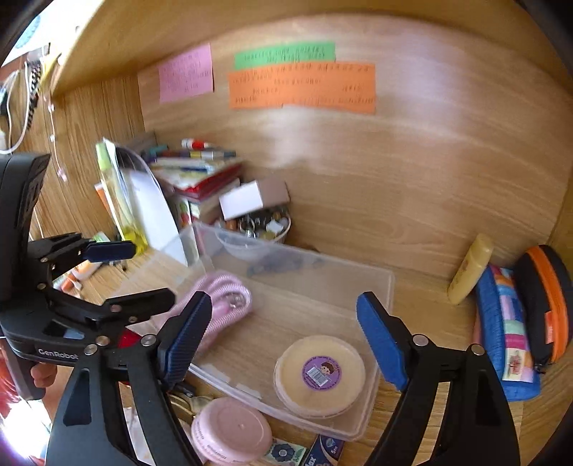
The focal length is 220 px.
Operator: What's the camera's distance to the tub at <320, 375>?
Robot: around 13.7 centimetres
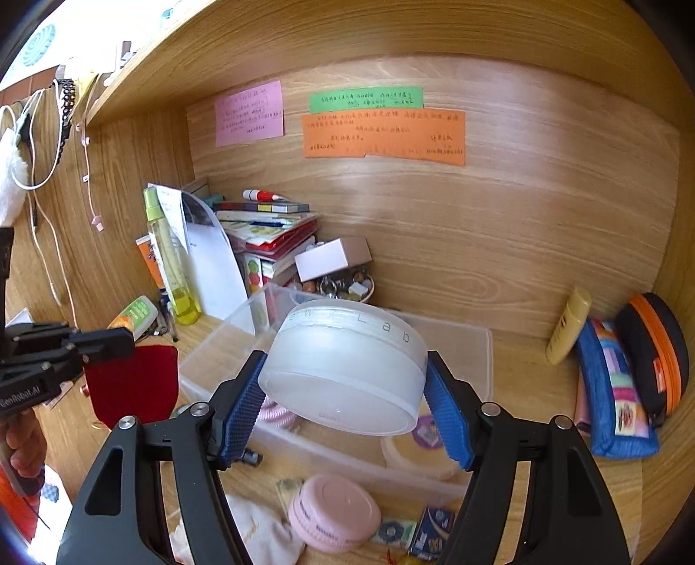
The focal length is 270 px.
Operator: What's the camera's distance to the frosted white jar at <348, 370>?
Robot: around 7.8 centimetres
